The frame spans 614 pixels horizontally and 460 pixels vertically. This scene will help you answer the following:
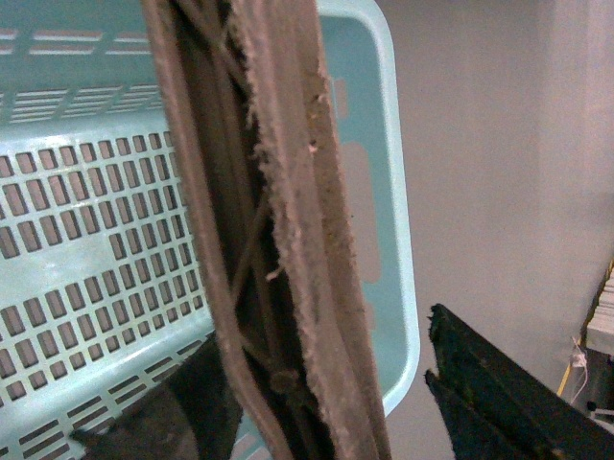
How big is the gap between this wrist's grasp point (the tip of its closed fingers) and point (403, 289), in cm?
19.2

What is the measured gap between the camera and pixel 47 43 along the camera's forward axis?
0.15 m

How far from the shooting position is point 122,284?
322mm

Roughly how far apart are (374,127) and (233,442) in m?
0.21

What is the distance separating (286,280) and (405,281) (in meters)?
0.23

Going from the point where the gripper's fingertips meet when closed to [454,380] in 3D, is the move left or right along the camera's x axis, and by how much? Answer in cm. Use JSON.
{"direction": "right", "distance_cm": 2.4}

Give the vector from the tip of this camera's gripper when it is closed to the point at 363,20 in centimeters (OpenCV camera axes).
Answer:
(2.3, -14.3, 11.4)

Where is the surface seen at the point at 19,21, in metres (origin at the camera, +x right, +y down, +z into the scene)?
(-0.101, -0.075, 0.134)

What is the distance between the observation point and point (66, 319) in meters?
0.30

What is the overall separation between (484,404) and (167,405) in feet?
0.20

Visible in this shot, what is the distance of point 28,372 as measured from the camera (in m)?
0.28

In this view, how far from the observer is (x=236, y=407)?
0.281 ft

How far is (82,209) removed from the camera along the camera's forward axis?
0.972 ft

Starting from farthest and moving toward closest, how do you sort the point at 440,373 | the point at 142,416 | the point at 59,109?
the point at 59,109 > the point at 440,373 > the point at 142,416

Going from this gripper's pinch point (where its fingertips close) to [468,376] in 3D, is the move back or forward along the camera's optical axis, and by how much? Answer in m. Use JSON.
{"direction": "back", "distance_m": 0.022}

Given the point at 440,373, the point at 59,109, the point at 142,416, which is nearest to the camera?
the point at 142,416

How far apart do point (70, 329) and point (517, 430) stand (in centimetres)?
32.4

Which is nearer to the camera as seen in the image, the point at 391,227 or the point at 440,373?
the point at 440,373

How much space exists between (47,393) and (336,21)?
0.33 metres

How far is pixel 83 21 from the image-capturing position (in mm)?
145

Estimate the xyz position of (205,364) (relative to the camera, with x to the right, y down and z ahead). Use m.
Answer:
(-0.021, 0.027, 0.078)

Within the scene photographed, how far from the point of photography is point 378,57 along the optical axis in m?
0.23

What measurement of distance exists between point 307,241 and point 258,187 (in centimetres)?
1.3

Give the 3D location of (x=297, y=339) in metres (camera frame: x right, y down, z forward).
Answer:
(-0.002, 0.019, 0.070)

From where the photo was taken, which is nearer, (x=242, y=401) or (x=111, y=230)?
(x=242, y=401)

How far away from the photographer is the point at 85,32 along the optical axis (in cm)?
15.2
